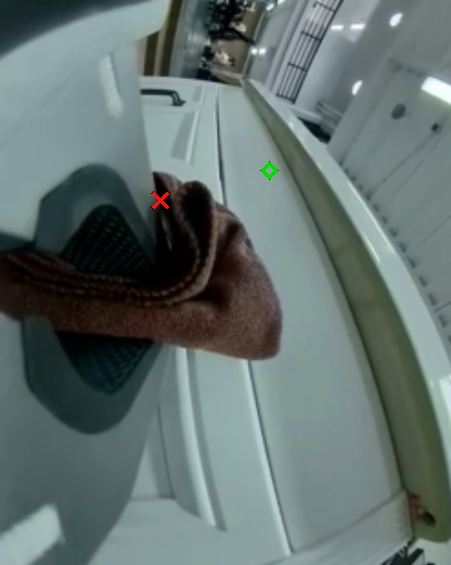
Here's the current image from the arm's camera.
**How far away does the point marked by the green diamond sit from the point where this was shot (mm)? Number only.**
247

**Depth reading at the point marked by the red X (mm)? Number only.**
97

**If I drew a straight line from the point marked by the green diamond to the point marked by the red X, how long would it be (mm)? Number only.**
203

